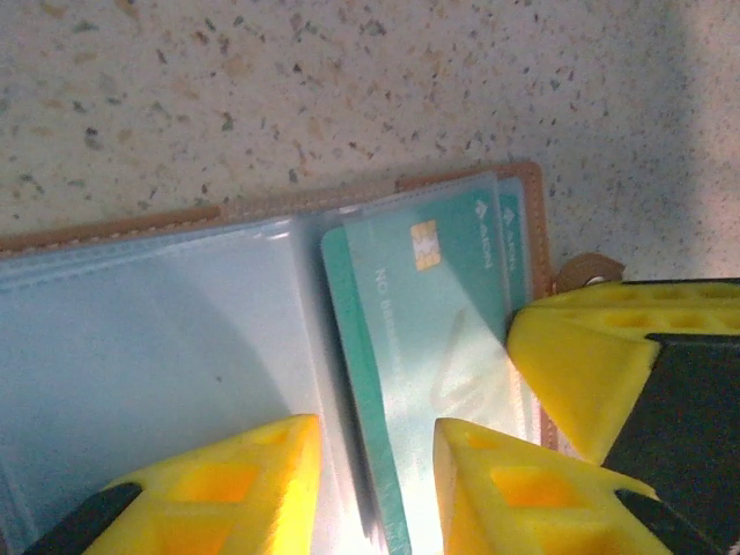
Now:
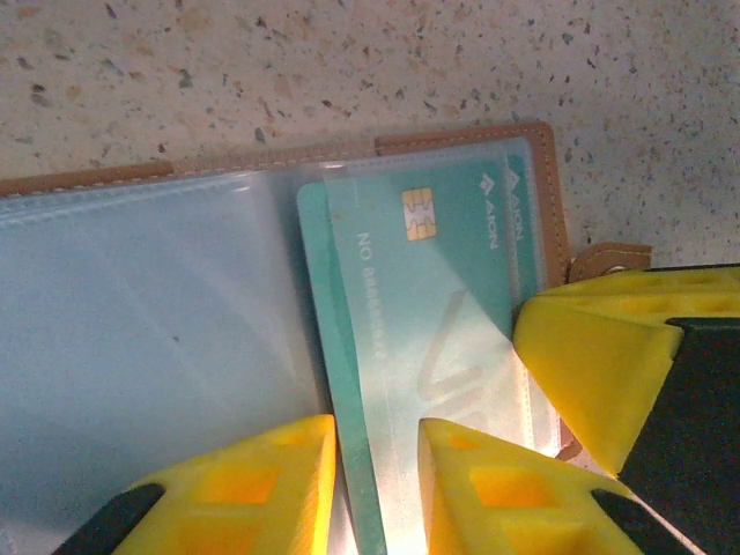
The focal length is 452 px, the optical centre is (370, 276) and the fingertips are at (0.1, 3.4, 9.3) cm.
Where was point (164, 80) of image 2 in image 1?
[208, 123]
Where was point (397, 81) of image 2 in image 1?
[413, 124]
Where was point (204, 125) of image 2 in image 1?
[243, 166]
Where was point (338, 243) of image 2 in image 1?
[358, 279]
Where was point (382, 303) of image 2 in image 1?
[398, 331]
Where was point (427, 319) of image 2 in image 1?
[436, 341]
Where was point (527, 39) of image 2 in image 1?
[522, 85]
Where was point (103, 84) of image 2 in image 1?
[152, 128]
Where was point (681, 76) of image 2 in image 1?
[643, 119]
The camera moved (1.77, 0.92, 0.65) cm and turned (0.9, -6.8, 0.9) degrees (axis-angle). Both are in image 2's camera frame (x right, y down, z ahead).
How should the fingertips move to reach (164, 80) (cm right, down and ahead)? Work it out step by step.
Same point in image 1: (208, 123)
Lens distortion: small
Without the rotation = (208, 123) rotated by (-0.9, 6.8, -0.9) degrees = (265, 138)
Disparity in x = 265 - 164 = 101 px
Pixels from centre = 265 - 370 = -105 px
Depth = (focal length * move right - pixels from centre * move ahead) / disparity = (452 * 1.77 - (-105) * 0.65) / 101 = (800.04 - (-68.25)) / 101 = 868.29 / 101 = 8.6 cm
Right of the camera = (x - centre x) * depth / focal length = (164 - 370) * 8.6 / 452 = -3.9 cm
Down from the camera = (y - centre y) * depth / focal length = (80 - 276) * 8.6 / 452 = -3.7 cm
From the fingertips = (right, down, depth) - fingertips = (-3.9, -3.7, 8.6) - (0.1, 3.4, 9.3) = (-4.0, -7.1, -0.7) cm
Would the fingertips close on that exact spot? no
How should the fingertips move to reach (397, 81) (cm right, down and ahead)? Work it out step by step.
Same point in image 1: (413, 124)
Lens distortion: small
Without the rotation = (413, 124) rotated by (-0.9, 6.8, -0.9) degrees = (465, 128)
Disparity in x = 465 - 397 = 68 px
Pixels from centre = 465 - 370 = 95 px
Depth = (focal length * move right - pixels from centre * move ahead) / disparity = (452 * 1.77 - 95 * 0.65) / 68 = (800.04 - 61.75) / 68 = 738.29 / 68 = 10.9 cm
Right of the camera = (x - centre x) * depth / focal length = (397 - 370) * 10.9 / 452 = 0.7 cm
Down from the camera = (y - centre y) * depth / focal length = (81 - 276) * 10.9 / 452 = -4.7 cm
From the fingertips = (right, down, depth) - fingertips = (0.7, -4.7, 10.9) - (0.1, 3.4, 9.3) = (0.6, -8.1, 1.6) cm
Would the fingertips close on that exact spot? no
